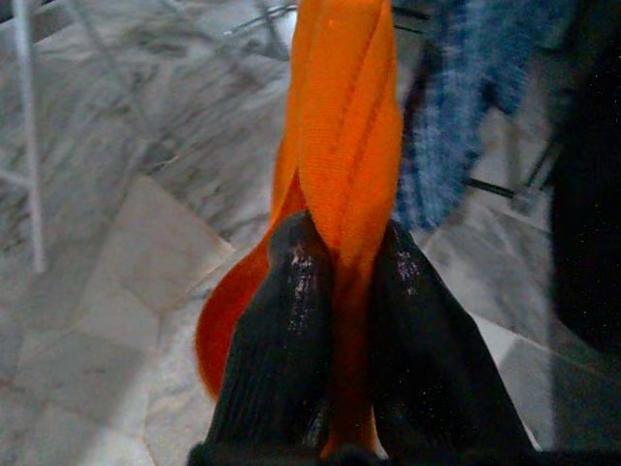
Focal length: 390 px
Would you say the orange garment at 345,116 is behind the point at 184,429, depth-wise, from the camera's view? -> no
